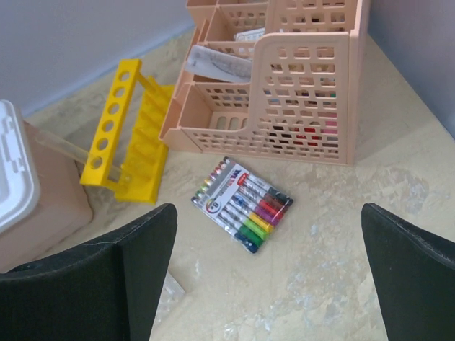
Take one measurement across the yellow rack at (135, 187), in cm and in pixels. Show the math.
Real size: about 22.5 cm
Edges: (115, 197), (153, 78)
Apparent size = sqrt((153 - 115)^2 + (197 - 78)^2) = 125 px
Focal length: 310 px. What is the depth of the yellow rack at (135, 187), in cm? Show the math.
Depth = focal length * real size / apparent size = 310 * 22.5 / 125 = 55.8 cm
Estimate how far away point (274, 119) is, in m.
0.387
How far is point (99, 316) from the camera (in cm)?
8.3
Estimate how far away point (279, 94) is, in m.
0.334
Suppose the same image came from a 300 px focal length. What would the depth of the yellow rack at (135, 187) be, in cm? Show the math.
Depth = focal length * real size / apparent size = 300 * 22.5 / 125 = 54.0 cm
